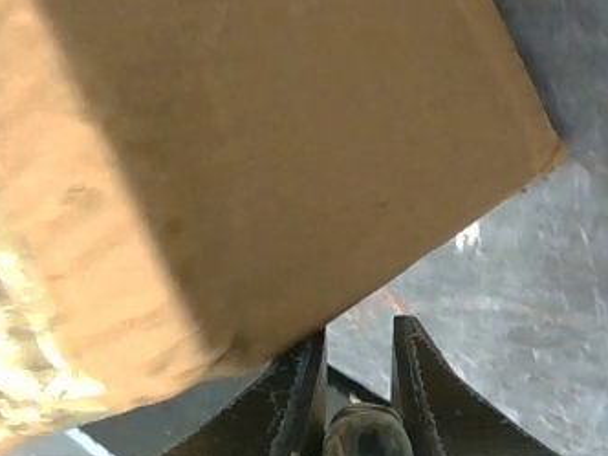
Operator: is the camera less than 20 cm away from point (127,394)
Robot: Yes.
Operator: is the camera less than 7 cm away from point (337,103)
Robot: No.
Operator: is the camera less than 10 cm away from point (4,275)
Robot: No.
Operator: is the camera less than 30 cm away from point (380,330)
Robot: Yes.
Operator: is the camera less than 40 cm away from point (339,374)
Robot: Yes.
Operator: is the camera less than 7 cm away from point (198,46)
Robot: No.
